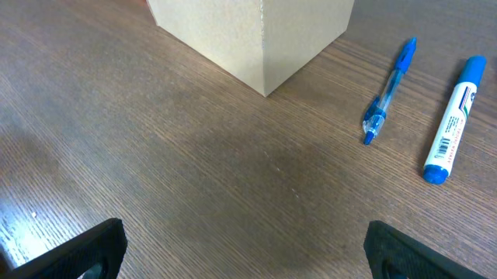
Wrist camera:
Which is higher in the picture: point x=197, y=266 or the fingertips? The fingertips are higher in the picture.
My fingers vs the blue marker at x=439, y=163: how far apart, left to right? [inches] 5.4 in right.
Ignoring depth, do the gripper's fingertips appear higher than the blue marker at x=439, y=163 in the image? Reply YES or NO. NO.
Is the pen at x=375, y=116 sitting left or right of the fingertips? Right, I think.
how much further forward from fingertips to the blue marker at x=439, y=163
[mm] Looks like 84 mm.
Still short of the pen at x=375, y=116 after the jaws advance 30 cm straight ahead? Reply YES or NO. NO
